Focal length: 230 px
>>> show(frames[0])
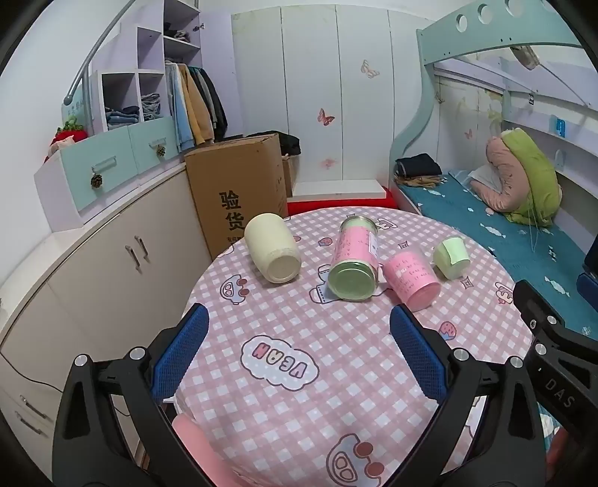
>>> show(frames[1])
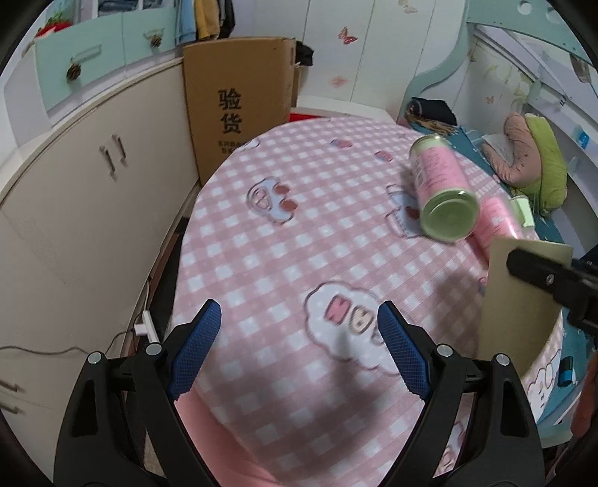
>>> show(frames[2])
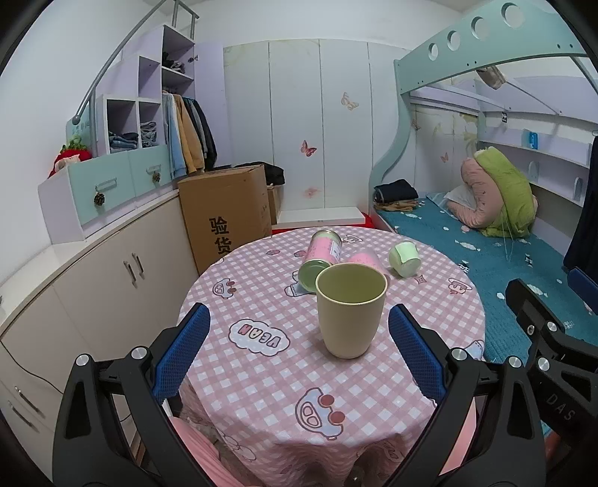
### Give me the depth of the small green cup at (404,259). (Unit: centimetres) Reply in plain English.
Depth: 38.7 cm.

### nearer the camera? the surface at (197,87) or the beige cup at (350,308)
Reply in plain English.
Looks like the beige cup at (350,308).

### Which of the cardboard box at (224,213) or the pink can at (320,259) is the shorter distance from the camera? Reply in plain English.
It's the pink can.

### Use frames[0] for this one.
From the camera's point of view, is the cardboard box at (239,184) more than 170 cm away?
no

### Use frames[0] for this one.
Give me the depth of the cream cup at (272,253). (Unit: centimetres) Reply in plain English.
32.2 cm or so.

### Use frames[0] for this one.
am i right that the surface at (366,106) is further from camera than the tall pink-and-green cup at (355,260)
yes

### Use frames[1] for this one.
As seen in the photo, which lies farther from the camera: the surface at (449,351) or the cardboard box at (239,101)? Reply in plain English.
It would be the cardboard box at (239,101).

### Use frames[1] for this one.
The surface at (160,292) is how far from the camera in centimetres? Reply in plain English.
85.4 cm or so.

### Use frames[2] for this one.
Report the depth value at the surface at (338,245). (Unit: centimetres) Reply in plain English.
The surface at (338,245) sits about 44.6 cm away.

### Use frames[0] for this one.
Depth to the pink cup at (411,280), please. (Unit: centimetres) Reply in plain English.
The pink cup at (411,280) sits about 26.1 cm away.

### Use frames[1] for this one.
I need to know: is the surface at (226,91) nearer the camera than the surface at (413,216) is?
no

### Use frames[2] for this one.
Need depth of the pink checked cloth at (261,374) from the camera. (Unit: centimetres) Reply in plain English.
Roughly 24.8 cm.

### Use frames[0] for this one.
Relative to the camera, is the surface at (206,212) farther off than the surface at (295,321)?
yes

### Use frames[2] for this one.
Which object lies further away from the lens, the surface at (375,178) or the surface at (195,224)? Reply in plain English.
It would be the surface at (375,178).

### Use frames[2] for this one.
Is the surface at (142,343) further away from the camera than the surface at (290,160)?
no

